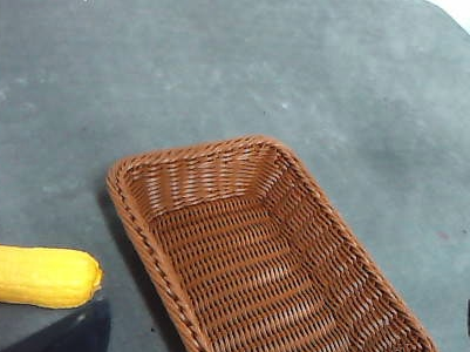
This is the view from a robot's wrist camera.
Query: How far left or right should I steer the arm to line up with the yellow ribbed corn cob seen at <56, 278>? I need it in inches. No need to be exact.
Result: Left: 7in.
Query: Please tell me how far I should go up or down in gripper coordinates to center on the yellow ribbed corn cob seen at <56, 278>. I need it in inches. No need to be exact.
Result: Down: 5in.
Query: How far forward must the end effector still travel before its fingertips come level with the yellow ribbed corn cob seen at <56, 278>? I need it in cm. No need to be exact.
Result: 24cm.
